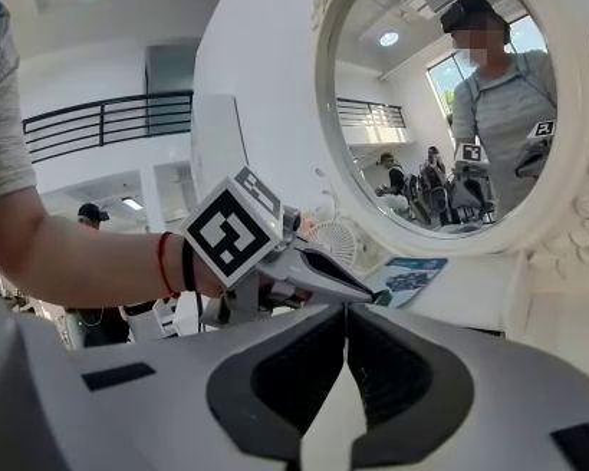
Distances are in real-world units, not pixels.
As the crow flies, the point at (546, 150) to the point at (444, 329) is 311 mm.
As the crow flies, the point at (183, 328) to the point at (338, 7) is 1395 mm.
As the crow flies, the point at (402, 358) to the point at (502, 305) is 187 mm.
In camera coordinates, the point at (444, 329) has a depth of 70 mm.
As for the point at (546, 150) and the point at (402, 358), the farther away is the point at (546, 150).
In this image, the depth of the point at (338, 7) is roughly 328 mm.
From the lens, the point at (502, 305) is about 153 mm away.
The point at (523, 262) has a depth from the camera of 180 mm.
